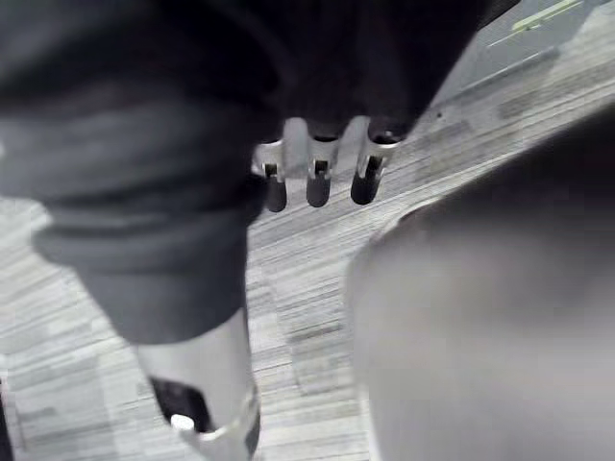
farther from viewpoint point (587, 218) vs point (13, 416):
Point (13, 416)
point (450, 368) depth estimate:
8 cm
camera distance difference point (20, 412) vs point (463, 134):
31 cm
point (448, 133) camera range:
56 cm
